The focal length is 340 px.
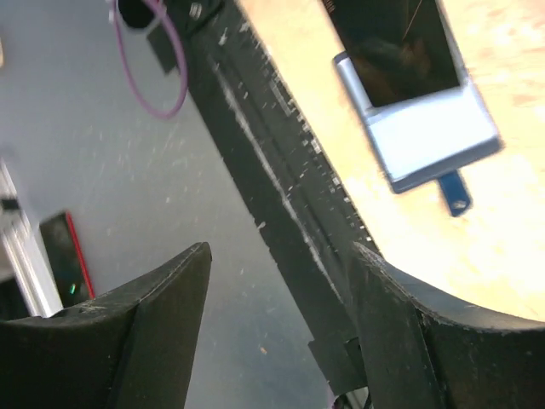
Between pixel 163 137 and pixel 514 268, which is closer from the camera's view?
pixel 514 268

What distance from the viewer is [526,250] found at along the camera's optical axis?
300 millimetres

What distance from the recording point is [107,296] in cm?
8.6

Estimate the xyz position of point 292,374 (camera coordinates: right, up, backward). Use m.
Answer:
(0.016, -0.196, -0.396)

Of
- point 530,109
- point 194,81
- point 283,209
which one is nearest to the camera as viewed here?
point 530,109

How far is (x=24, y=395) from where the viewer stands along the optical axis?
4.7cm

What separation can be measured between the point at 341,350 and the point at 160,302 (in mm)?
326

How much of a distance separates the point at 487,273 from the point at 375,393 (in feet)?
0.87

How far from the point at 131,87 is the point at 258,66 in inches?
7.69

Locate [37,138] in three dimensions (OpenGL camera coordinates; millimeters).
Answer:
(-402, 118, -551)

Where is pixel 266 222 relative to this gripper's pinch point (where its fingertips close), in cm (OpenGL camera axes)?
(-1.3, 0.2, -24.6)

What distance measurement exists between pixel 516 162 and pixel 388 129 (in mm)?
116

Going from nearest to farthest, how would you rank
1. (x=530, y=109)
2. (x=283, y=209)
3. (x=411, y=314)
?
(x=411, y=314) → (x=530, y=109) → (x=283, y=209)

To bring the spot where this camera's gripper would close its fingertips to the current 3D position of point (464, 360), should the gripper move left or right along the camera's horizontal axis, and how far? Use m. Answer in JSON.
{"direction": "right", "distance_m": 0.032}

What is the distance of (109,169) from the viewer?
1.607 ft

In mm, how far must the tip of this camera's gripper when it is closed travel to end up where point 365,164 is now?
232

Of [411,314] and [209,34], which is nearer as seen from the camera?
[411,314]

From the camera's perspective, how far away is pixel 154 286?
0.304 ft

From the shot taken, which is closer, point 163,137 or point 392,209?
point 392,209

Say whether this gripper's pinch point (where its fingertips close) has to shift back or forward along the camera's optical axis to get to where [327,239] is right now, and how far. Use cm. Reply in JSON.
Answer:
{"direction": "forward", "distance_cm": 22.1}

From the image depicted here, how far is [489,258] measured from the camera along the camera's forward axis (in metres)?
0.31

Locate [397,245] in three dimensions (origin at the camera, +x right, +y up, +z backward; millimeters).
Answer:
(122, -37, -345)

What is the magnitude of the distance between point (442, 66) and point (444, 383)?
0.32 metres

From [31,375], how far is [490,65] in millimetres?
374

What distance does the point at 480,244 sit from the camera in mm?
315

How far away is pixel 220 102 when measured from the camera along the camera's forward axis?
16.06 inches

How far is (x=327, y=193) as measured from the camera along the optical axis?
1.207 ft
